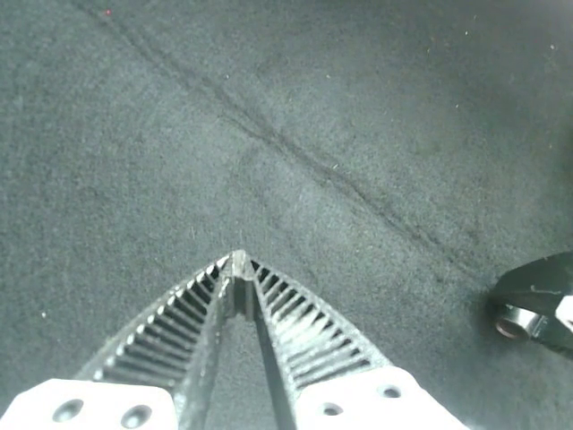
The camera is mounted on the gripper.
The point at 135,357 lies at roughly 87 mm from the camera.
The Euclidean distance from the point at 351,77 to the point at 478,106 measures 92 mm.
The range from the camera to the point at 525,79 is 299 mm.
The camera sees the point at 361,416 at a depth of 72 mm.
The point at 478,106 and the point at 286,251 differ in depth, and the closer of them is the point at 286,251.
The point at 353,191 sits 213 mm from the camera.
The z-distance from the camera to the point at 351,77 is 243 mm.
